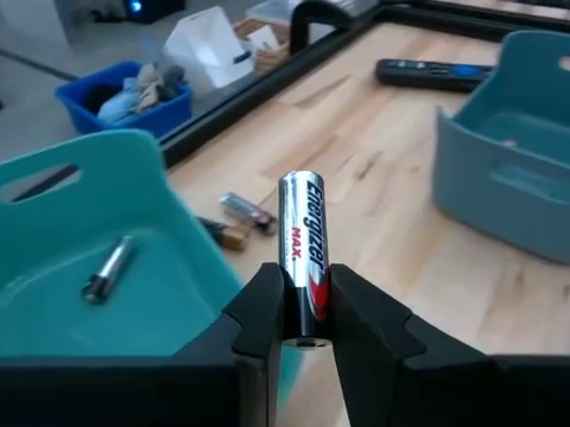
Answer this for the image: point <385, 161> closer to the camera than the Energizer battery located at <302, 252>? no
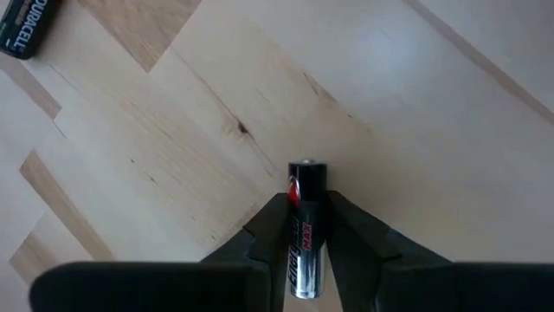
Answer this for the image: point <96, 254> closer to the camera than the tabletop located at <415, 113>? no
